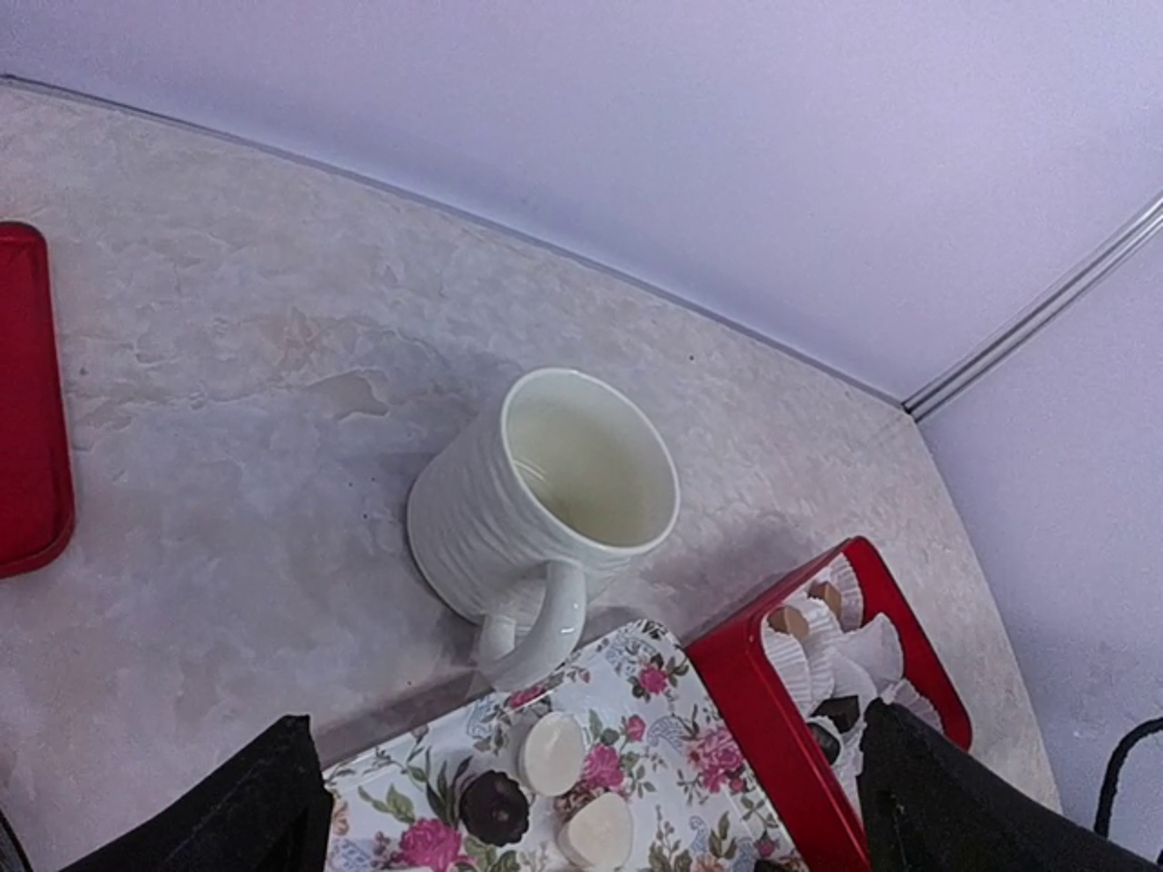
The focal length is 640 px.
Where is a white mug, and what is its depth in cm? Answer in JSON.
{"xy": [518, 535], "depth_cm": 23.6}
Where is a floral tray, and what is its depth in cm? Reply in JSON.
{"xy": [664, 749], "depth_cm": 29.5}
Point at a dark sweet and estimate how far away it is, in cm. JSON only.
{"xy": [495, 807], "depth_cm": 21.4}
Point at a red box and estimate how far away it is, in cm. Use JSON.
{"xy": [789, 763], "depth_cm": 28.4}
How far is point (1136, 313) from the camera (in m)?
0.631
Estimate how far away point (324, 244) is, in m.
0.355
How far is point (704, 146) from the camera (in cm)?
48.0
